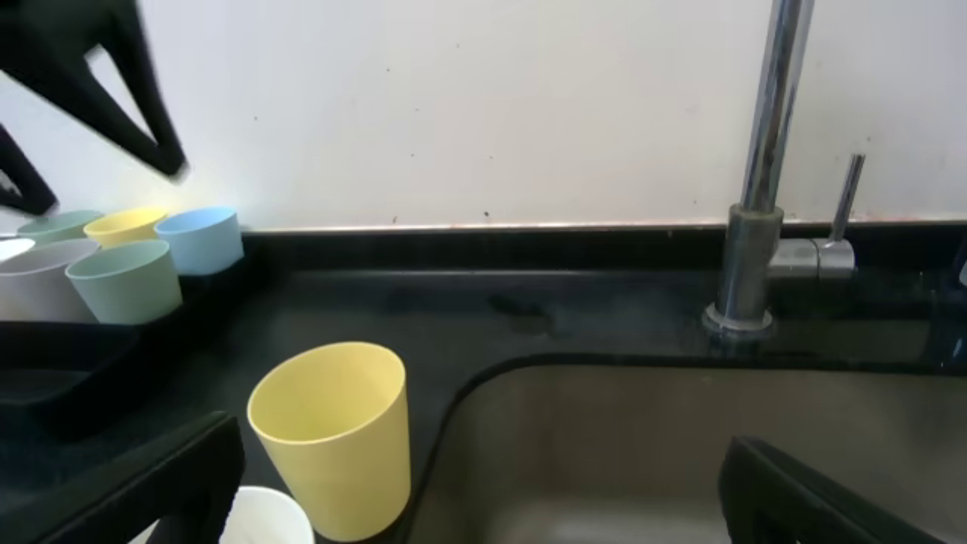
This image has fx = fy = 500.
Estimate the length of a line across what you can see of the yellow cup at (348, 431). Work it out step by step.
Physical size ≈ 9.9 cm
Endpoints: (302, 352), (398, 515)
Apparent size = √((398 - 302)² + (515 - 352)²) = 189 px
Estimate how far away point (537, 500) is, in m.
0.274
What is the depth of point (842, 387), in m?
0.332
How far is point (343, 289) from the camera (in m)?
0.505
